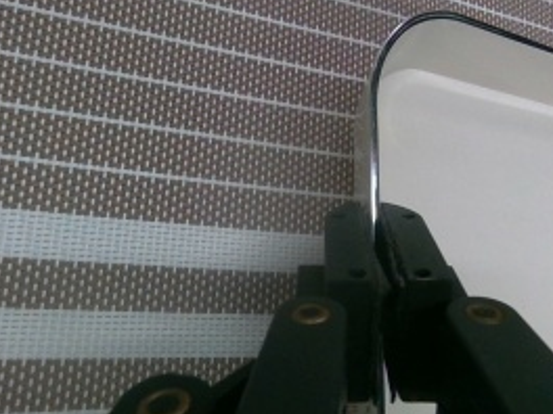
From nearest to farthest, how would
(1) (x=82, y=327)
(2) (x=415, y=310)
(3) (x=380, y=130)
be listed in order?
(2) (x=415, y=310) → (1) (x=82, y=327) → (3) (x=380, y=130)

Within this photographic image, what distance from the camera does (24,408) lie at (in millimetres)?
107

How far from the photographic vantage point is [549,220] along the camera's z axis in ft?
0.515

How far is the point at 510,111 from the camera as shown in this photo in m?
0.159

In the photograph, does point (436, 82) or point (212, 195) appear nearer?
point (212, 195)

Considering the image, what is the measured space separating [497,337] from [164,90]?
0.101m

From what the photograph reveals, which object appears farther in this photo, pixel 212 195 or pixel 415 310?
pixel 212 195

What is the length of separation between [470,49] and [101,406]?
5.63 inches

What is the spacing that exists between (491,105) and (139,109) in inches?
4.66

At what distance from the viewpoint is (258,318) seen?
123 mm

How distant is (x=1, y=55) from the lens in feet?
0.380

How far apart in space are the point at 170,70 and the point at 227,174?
3.2cm

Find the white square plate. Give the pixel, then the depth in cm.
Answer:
(512, 237), 15.0 cm

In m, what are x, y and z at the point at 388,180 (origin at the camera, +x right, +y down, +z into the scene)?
(0.033, -0.008, 0.130)

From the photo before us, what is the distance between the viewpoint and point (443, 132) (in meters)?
0.145

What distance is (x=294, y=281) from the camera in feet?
0.418

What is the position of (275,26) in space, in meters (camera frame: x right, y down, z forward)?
(0.000, -0.054, 0.137)

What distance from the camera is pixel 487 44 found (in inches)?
5.33
